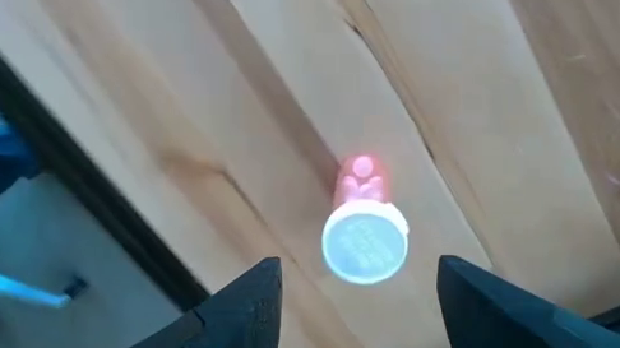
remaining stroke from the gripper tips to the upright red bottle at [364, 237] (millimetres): 23
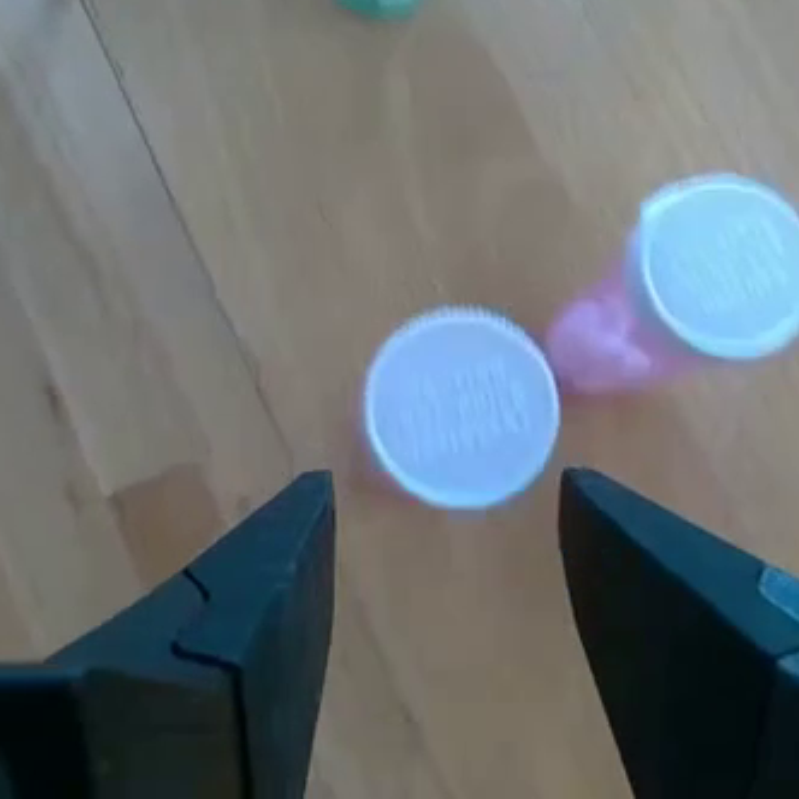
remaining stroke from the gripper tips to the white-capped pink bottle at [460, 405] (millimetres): 7
